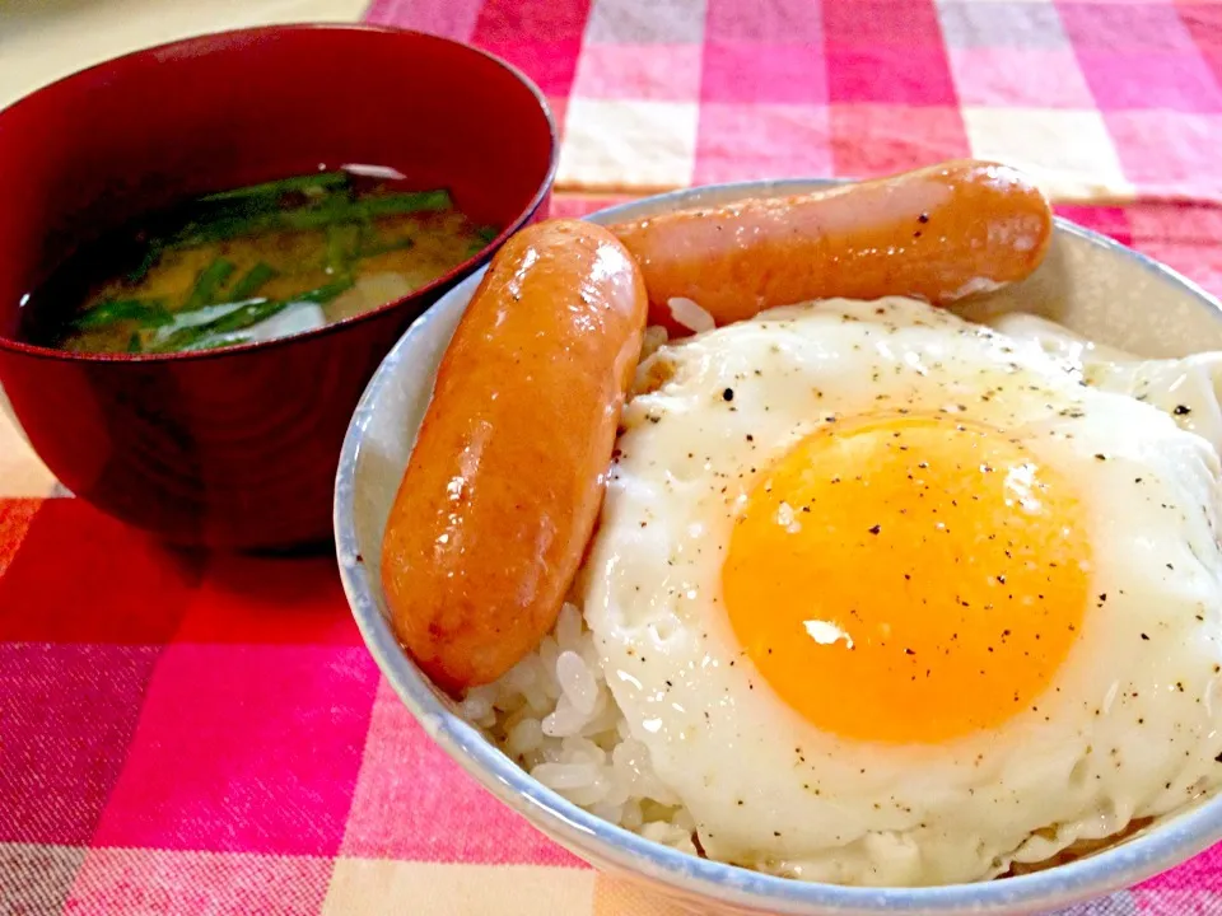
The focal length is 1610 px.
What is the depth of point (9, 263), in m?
0.261
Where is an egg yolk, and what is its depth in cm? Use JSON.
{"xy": [908, 578], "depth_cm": 20.0}
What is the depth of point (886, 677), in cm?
19.6
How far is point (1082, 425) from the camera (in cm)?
21.8
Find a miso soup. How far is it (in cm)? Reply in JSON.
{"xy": [252, 266], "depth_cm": 27.9}
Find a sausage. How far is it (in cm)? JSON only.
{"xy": [512, 453], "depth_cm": 20.3}
